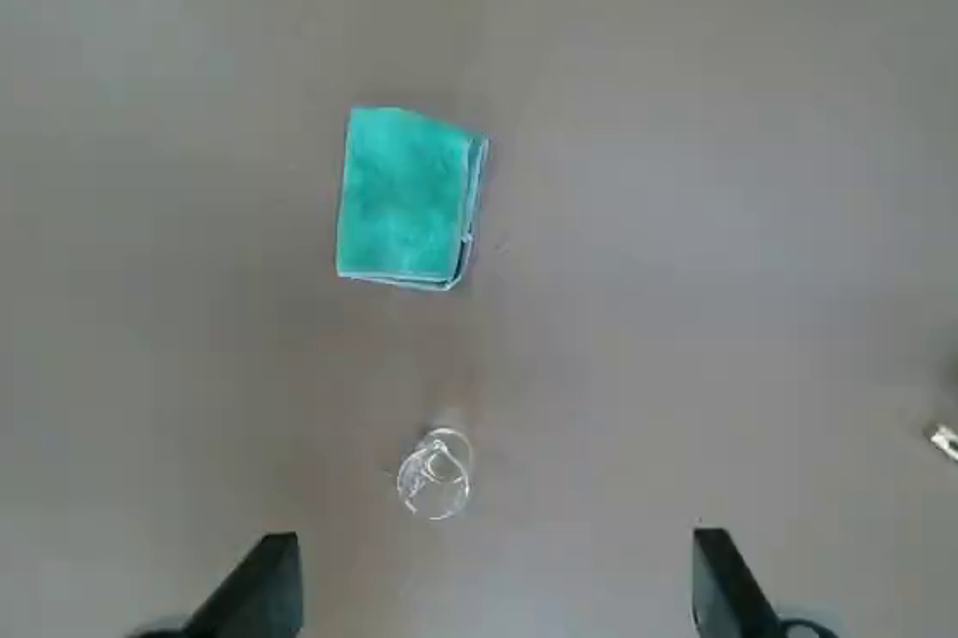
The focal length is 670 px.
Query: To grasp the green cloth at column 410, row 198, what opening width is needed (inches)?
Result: 4.7 in
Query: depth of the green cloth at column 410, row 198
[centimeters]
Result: 57.4 cm
